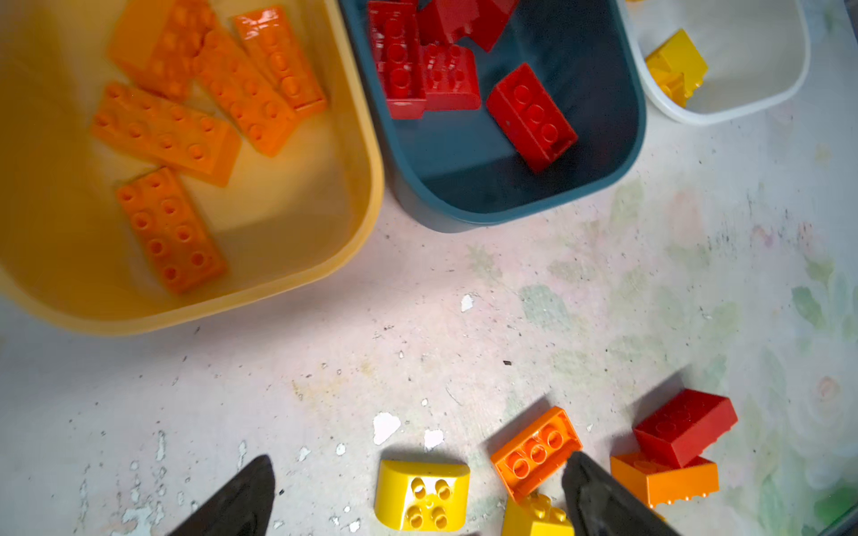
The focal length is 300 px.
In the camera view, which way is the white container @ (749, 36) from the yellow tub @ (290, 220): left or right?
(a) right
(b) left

(a) right

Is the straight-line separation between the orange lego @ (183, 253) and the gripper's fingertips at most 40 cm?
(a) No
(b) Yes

(b) Yes

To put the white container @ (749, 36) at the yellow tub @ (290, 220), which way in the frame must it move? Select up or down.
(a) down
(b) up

(a) down

